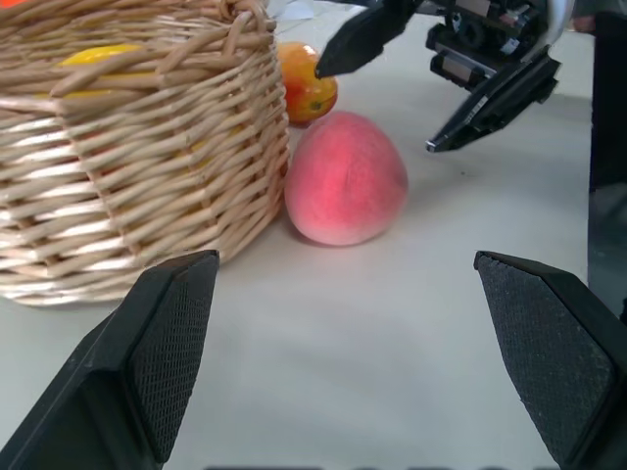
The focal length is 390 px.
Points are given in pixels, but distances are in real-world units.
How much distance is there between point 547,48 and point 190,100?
0.165 metres

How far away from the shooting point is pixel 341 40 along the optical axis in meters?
0.208

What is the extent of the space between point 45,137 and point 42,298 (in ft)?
0.270

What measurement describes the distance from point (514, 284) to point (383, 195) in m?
0.121

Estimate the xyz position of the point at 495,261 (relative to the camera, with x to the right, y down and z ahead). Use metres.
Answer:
(0.044, 0.007, 0.094)

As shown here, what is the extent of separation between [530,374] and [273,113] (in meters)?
0.167

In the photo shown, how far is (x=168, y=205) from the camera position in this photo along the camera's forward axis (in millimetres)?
169

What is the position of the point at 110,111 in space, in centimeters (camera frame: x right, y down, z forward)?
(-7.3, -4.4, 13.9)

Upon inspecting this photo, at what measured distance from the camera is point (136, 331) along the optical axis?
64 millimetres

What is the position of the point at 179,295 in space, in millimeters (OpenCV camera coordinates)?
(-26, 12, 78)

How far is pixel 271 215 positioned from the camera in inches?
8.69

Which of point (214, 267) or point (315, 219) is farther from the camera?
point (315, 219)

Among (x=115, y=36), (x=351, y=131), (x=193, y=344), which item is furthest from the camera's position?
(x=115, y=36)

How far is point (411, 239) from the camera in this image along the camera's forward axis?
229mm

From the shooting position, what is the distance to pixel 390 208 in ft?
0.682

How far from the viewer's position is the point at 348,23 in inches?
8.23

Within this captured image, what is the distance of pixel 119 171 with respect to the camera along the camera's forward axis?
0.152 metres

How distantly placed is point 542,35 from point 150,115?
0.188 meters

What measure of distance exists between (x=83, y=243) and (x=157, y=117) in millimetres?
62

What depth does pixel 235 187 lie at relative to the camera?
0.624 feet

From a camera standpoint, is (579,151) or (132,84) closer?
(132,84)

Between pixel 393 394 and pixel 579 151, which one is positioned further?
pixel 579 151

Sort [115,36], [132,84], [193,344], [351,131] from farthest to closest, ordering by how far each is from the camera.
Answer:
[115,36], [351,131], [132,84], [193,344]
